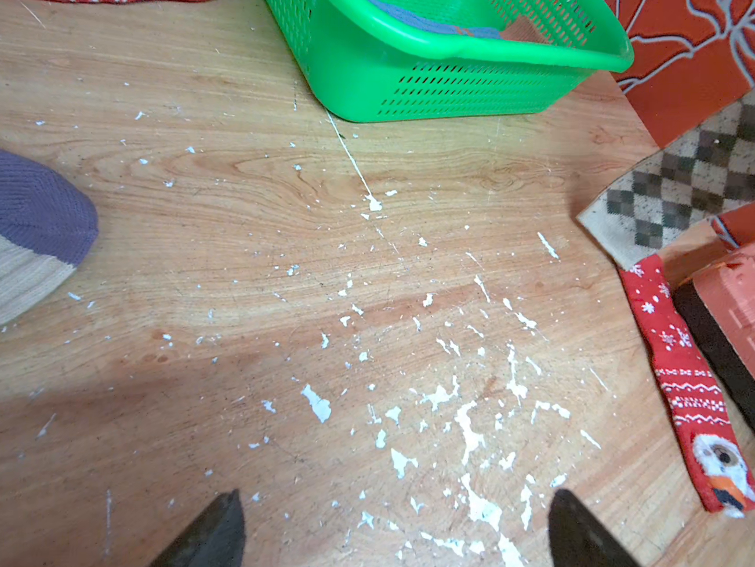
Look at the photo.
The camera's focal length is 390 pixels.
The straight-line distance between the gripper tips and the green basket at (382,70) is 24.0 centimeters.
